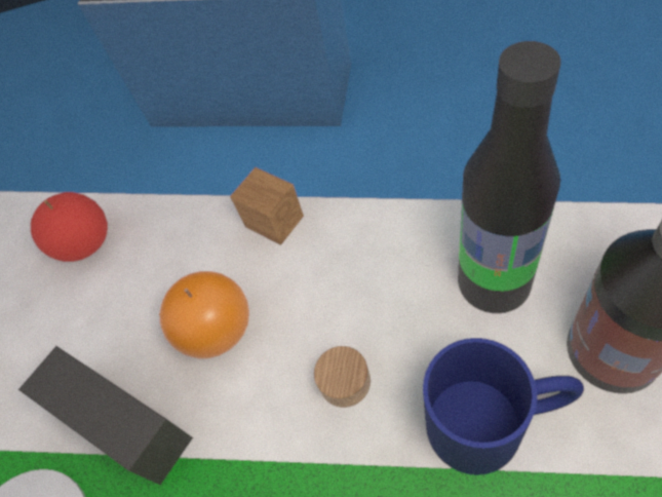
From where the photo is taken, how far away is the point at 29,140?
187.0 cm

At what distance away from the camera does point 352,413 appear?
0.44m

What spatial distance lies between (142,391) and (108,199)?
0.697 feet

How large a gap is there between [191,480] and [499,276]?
0.882 ft

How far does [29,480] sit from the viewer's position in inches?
17.85

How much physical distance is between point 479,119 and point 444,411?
1.33 m

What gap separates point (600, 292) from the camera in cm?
35.0

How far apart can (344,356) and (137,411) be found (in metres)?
0.15

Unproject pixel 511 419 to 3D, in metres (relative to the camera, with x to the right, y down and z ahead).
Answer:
(0.130, 0.123, 0.418)

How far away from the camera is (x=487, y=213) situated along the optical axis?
358mm

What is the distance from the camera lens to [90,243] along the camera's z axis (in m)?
0.53

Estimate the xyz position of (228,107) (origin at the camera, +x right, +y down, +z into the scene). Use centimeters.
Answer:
(-29.4, -40.5, 169.0)

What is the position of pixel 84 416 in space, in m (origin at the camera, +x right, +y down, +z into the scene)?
(-0.172, 0.117, 0.419)

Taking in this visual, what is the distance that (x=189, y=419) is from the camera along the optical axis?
18.20 inches

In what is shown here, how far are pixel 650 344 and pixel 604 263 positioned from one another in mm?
55

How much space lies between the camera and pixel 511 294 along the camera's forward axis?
0.44m

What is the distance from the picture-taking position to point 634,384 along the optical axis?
1.316ft
